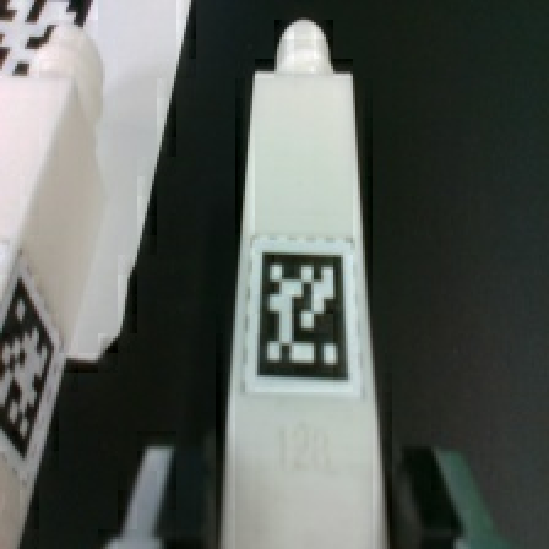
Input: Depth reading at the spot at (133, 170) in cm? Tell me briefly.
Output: It's 15.0 centimeters away.
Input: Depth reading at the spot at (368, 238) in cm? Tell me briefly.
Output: It's 13.5 centimeters away.
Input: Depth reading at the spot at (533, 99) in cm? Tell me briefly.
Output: It's 16.4 centimeters away.
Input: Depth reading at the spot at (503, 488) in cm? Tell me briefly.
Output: It's 10.3 centimeters away.
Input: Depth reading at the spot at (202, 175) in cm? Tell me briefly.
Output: It's 14.9 centimeters away.
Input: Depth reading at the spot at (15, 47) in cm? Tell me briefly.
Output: It's 18.1 centimeters away.
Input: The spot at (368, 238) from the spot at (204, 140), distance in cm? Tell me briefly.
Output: Best guess: 6.9 centimeters.
